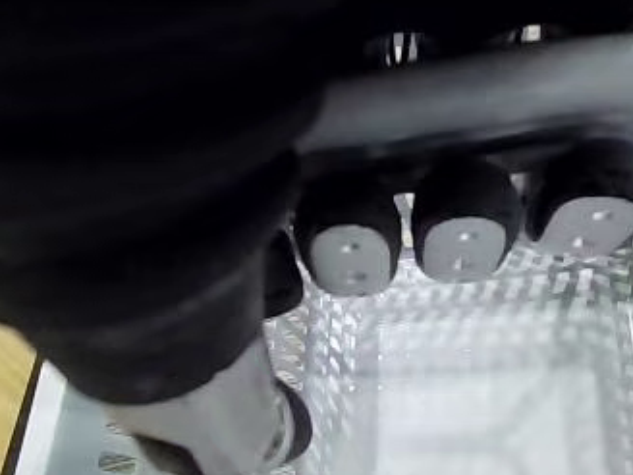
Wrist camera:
Q1. Say the depth of pixel 608,74. In cm, please.
A1. About 7.6 centimetres.

Q2. What distance separates pixel 168,365 from the camera in cm?
A2. About 6.9 centimetres.

Q3. Tell me the distance from the camera to pixel 452,95. In cm, please.
A3. About 8.0 centimetres.

